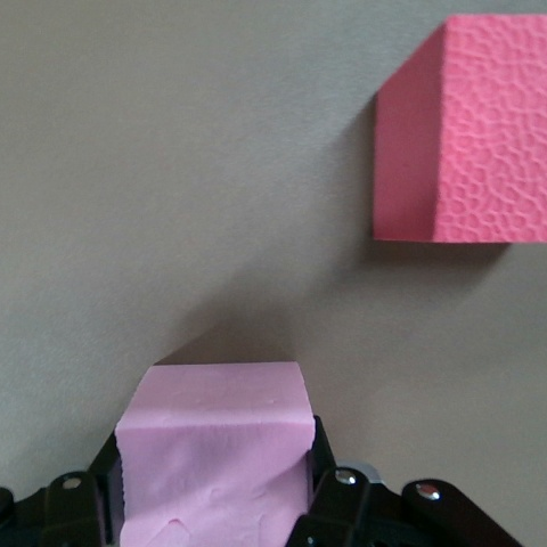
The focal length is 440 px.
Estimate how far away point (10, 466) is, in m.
0.190
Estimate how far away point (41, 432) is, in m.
0.188
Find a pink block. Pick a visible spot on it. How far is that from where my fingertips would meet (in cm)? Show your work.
Where the fingertips would meet: pixel (219, 435), depth ~ 16.4 cm
Pink block: pixel (214, 438), depth ~ 13.0 cm
Ahead = object depth - fingertip depth = 13.0 - 16.4 = -3.4 cm
Right of the fingertips ~ 0.1 cm
Down from the fingertips ~ -1.2 cm
Distance = sqrt(ahead**2 + right**2 + down**2) = sqrt((-3.4)**2 + 0.1**2 + (-1.2)**2) = 3.6 cm
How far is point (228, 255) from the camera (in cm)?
18.1
